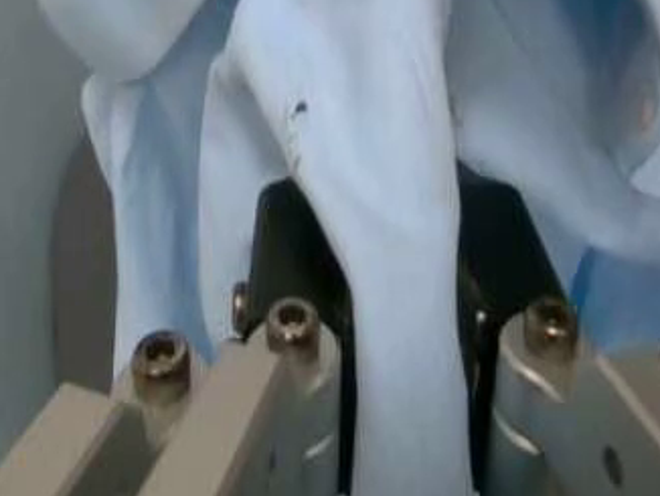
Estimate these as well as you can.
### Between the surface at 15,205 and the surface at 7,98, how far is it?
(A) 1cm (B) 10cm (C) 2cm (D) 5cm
B

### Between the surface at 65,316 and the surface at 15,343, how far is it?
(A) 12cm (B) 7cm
B

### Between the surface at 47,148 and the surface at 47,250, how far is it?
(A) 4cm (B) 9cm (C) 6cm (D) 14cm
B

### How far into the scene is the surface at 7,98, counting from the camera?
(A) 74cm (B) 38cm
A

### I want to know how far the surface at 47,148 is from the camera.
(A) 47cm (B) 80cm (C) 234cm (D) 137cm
B

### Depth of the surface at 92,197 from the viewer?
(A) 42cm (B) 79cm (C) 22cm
B

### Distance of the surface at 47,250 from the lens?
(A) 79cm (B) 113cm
A

